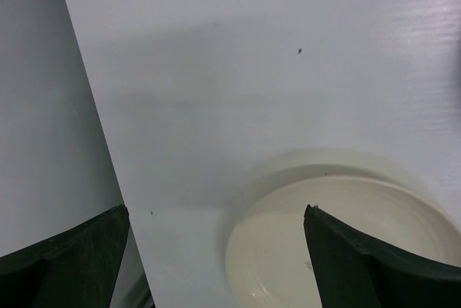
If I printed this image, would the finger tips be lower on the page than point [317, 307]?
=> no
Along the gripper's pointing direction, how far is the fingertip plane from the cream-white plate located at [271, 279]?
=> approximately 3.4cm
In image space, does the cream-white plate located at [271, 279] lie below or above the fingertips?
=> below
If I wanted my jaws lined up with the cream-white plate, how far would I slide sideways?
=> right 5.0cm
